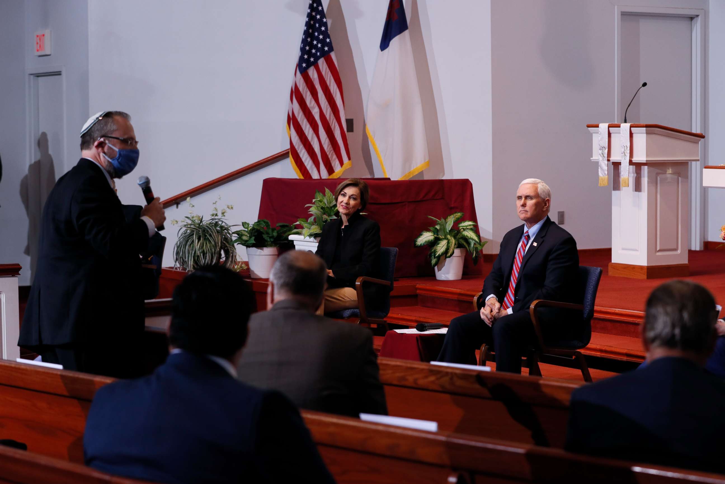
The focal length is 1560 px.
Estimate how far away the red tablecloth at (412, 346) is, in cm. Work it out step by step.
Opposite edges: (382, 343), (441, 348)
Actual span ≈ 30.7 cm
Span in pixels = √((441 - 382)² + (348 - 343)²) = 59 px
Depth = focal length × actual span / span in pixels = 1560 × 30.7 / 59 = 811.7 cm
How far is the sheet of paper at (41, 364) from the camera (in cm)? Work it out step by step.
Opposite edges: (15, 359), (62, 367)
Actual span ≈ 15.6 cm
Span in pixels = √((62 - 15)² + (367 - 359)²) = 48 px
Depth = focal length × actual span / span in pixels = 1560 × 15.6 / 48 = 507.0 cm
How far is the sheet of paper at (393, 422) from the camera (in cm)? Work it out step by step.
Opposite edges: (359, 417), (437, 427)
Actual span ≈ 17.8 cm
Span in pixels = √((437 - 359)² + (427 - 417)²) = 79 px
Depth = focal length × actual span / span in pixels = 1560 × 17.8 / 79 = 351.5 cm
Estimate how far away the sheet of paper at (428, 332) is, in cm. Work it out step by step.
Opposite edges: (394, 330), (447, 330)
Actual span ≈ 28.5 cm
Span in pixels = 447 - 394 = 53 px
Depth = focal length × actual span / span in pixels = 1560 × 28.5 / 53 = 838.9 cm
